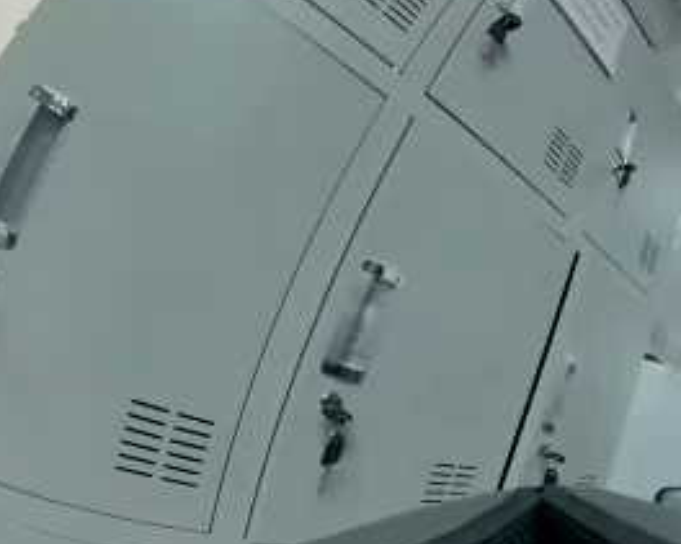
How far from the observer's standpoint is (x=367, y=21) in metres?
0.355

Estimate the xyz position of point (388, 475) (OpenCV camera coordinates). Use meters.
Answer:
(0.035, 0.204, 0.371)

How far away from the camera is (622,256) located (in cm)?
50.6

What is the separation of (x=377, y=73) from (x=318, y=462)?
359 millimetres

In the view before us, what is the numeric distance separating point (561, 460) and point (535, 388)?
0.101 metres

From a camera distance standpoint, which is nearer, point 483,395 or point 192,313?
point 192,313

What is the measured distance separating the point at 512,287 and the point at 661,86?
22.50 inches

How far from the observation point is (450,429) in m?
0.397

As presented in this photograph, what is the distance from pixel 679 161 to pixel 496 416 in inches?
26.29

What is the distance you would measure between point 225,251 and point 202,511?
0.213 meters

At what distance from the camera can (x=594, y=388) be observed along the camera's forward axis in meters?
0.488

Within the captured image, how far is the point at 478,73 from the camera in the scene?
0.399m

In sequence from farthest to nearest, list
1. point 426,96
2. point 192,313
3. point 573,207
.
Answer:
point 573,207 > point 426,96 > point 192,313

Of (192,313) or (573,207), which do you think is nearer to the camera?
(192,313)

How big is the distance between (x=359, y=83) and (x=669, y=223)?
25.25 inches

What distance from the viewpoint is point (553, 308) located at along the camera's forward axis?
1.476ft

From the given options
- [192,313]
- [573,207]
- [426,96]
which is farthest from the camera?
[573,207]

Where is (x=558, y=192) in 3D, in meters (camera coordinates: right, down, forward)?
(0.271, -0.112, 0.449)

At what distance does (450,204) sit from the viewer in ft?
1.287

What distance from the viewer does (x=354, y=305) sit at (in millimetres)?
361

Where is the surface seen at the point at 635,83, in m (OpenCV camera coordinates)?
(0.469, -0.353, 0.510)

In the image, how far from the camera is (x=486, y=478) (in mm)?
419

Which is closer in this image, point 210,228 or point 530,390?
point 210,228
